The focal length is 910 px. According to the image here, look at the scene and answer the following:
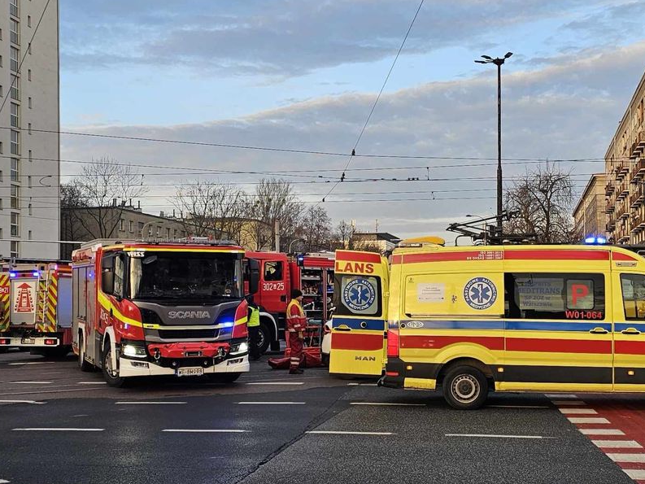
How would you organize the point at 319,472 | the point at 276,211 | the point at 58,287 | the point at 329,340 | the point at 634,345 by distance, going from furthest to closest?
the point at 276,211 > the point at 58,287 > the point at 329,340 > the point at 634,345 > the point at 319,472

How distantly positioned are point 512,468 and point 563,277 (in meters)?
5.33

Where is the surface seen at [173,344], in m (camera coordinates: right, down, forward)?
(-2.70, 1.86, 16.58)

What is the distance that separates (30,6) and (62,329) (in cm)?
5974

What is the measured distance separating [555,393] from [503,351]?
1737mm

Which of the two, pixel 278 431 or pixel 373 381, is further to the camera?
pixel 373 381

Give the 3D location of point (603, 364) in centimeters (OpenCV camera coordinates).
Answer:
(407, 177, 1303)

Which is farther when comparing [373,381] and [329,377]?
[329,377]

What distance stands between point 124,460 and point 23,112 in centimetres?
7207

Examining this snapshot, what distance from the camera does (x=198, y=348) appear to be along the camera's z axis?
54.9 ft

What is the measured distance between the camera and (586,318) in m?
13.2

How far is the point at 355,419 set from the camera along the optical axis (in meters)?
12.4

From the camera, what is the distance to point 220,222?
7254cm

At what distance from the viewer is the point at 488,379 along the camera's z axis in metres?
13.4

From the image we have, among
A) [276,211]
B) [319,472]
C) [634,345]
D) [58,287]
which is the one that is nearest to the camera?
[319,472]

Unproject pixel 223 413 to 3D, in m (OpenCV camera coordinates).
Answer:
(-1.44, 2.50, 13.25)

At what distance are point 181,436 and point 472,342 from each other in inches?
186

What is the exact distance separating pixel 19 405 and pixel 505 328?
7.79m

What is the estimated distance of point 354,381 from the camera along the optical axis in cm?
1596

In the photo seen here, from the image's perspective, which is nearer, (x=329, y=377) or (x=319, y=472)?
(x=319, y=472)

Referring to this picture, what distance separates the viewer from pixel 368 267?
15.5m

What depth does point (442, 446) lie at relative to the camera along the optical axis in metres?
10.0

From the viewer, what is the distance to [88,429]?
38.4 ft
